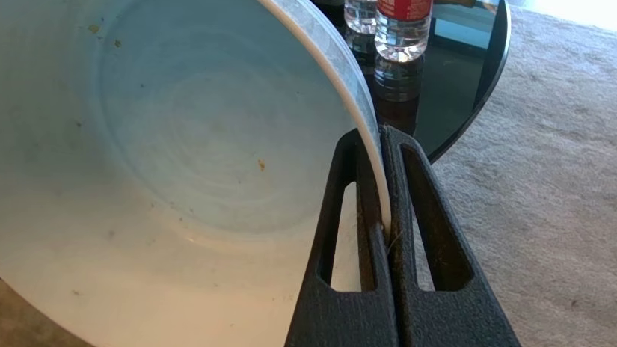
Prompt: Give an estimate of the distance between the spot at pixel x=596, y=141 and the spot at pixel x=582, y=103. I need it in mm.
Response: 133 mm

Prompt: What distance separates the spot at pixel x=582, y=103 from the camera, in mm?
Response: 1149 mm

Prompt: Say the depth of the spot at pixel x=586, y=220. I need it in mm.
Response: 929 mm

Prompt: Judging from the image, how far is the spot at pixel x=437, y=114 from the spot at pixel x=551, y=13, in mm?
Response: 1154 mm

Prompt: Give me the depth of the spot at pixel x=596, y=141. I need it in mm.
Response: 1065 mm

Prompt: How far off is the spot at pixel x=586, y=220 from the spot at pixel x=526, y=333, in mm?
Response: 292 mm

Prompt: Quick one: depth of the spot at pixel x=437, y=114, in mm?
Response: 532 mm

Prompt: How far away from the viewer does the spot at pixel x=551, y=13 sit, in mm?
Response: 1418 mm

